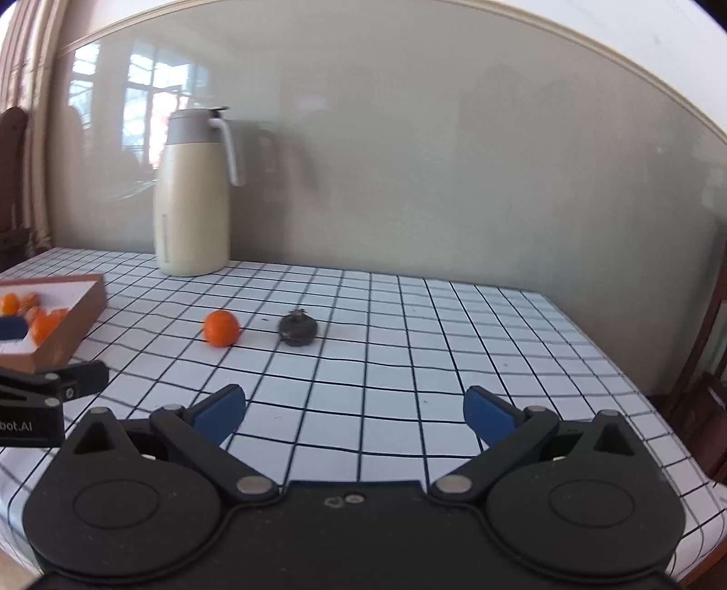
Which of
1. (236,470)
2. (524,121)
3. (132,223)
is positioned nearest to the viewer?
(236,470)

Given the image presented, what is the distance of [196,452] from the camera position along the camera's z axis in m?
0.065

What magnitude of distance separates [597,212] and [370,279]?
504 millimetres

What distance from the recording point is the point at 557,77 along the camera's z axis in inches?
18.03

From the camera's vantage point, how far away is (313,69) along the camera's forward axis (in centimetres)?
49.8

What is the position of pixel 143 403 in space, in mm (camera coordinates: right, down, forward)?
(-184, 82, 247)

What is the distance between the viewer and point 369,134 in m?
0.544

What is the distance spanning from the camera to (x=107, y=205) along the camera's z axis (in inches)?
24.18

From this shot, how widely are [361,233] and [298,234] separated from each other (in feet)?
0.382

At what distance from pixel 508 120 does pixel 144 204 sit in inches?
29.74

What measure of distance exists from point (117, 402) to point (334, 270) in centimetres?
42.7

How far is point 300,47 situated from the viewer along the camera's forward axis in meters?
0.481

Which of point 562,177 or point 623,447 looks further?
point 562,177

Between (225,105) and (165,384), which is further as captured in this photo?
(225,105)

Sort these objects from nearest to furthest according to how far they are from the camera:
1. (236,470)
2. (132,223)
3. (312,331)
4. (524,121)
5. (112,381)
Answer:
1. (236,470)
2. (112,381)
3. (312,331)
4. (524,121)
5. (132,223)

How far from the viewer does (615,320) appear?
643 millimetres

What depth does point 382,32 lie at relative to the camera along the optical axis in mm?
461

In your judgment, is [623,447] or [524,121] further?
[524,121]

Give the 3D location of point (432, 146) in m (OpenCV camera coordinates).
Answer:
(0.138, -0.289, 0.544)

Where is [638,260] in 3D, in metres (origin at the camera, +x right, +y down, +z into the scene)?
(0.660, -0.113, 0.583)

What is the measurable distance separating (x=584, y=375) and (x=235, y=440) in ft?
1.276

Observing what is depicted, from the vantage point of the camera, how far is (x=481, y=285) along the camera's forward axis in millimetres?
638
